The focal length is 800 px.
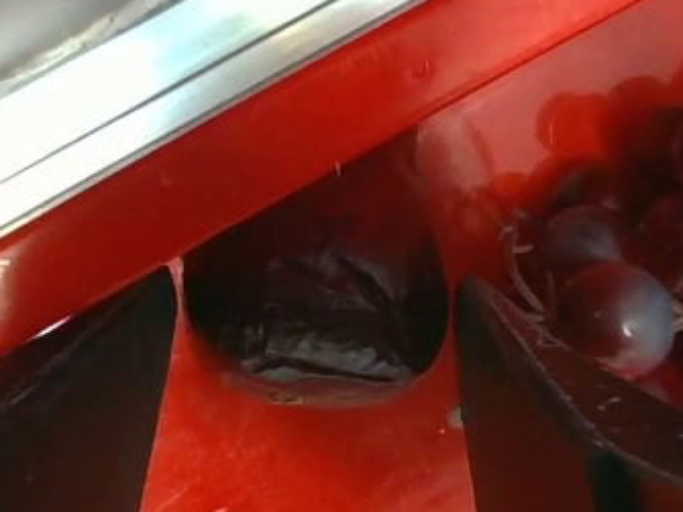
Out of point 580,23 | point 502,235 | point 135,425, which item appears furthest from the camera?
point 502,235

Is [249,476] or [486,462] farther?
[249,476]

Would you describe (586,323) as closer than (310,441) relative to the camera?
Yes

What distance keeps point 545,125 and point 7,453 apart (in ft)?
0.441

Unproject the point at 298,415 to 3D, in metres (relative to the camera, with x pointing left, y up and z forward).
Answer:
(0.010, -0.036, 0.188)

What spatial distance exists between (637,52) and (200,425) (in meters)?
0.130

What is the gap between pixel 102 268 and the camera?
10.6 cm

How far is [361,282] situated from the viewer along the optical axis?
13.6 centimetres

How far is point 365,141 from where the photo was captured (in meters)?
0.105

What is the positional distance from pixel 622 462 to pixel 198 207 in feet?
0.202

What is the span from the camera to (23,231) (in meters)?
0.104

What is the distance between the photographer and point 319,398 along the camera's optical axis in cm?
14.6

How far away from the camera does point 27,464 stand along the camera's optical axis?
86 millimetres

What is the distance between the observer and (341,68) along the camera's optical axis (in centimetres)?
10.3

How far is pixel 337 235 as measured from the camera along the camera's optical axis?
0.136 m

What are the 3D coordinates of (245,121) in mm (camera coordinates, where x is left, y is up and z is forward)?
(13, 18, 104)

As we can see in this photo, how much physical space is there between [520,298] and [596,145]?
4.1 centimetres

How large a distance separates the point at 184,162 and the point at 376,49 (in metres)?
0.029

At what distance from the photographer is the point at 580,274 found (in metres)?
0.145

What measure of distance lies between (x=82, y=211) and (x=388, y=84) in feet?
0.142

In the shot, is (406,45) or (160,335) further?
(160,335)

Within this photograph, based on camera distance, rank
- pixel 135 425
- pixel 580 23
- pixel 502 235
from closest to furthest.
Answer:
pixel 580 23, pixel 135 425, pixel 502 235

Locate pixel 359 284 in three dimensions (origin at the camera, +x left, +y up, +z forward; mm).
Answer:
(-3, -5, 136)
